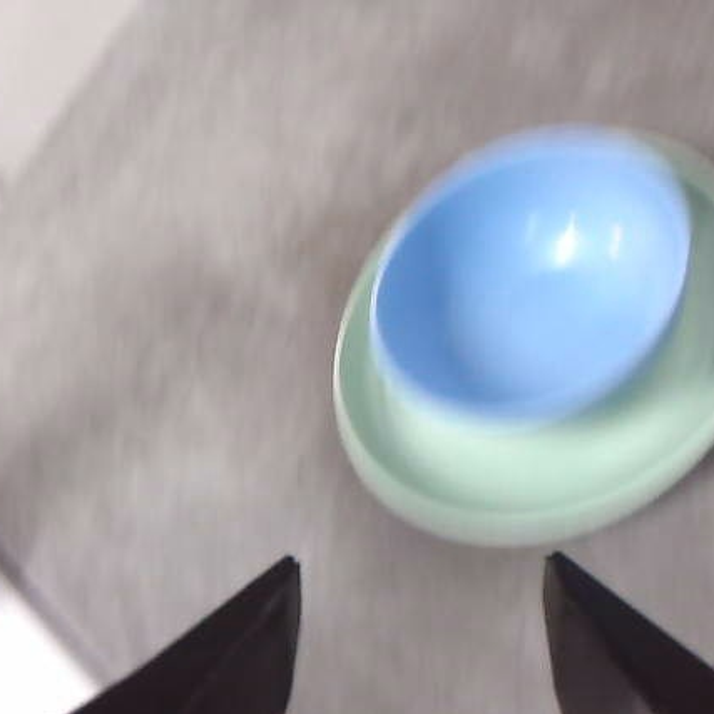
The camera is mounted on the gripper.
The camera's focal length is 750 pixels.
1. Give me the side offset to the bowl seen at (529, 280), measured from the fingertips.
0.054 m right
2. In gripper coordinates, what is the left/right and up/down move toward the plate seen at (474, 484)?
0.025 m right, 0.085 m down
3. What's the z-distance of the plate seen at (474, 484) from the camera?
0.337 m
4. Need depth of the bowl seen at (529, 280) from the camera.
0.367 m
